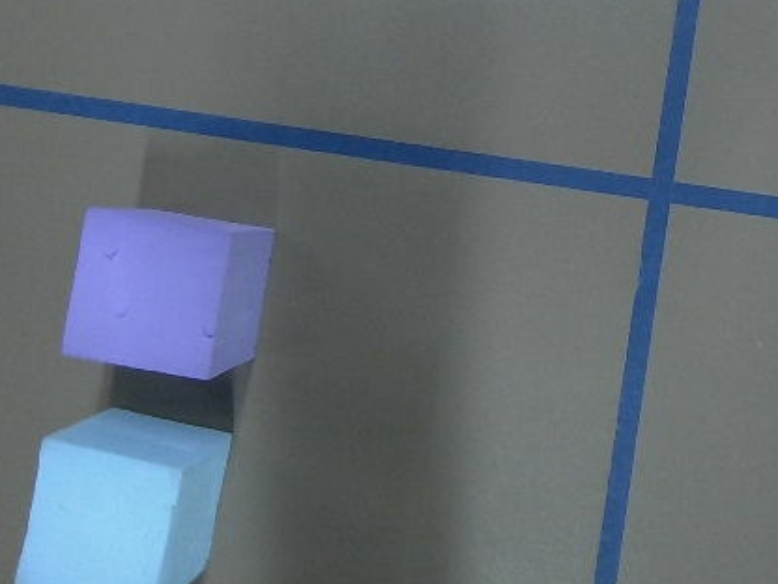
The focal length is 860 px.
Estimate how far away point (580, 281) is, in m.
0.395
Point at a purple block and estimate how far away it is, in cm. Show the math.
Pixel: (167, 298)
Edges: (75, 277), (260, 308)
Apparent span = √((260 − 75)² + (308 − 277)²) = 188 px
Actual span ≈ 7.8 cm
Depth = focal length × actual span / apparent span = 860 × 7.8 / 188 = 35.7 cm
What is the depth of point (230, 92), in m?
0.406
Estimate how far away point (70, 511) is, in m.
0.339
